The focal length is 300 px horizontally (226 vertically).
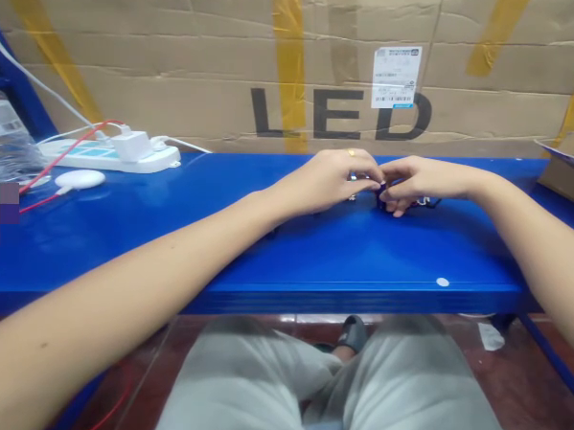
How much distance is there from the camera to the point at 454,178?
0.961 feet

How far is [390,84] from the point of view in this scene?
46.1cm

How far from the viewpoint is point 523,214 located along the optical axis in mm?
251

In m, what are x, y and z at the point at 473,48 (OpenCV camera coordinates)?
(0.294, -0.348, 0.393)

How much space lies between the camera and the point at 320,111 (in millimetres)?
523

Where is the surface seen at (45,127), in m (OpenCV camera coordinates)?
(-0.433, -0.217, 0.602)

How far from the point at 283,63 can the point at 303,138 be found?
0.585 feet

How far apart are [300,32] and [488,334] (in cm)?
129.0

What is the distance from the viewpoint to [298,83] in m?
0.484

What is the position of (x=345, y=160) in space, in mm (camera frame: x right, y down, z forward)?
(61, -75, 300)

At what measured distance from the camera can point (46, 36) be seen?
1.560ft

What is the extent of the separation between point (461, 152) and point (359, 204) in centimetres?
33.1

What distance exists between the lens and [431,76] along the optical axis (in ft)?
1.437

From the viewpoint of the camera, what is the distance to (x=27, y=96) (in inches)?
22.01

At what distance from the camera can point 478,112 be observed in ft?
1.582

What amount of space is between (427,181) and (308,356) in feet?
2.112
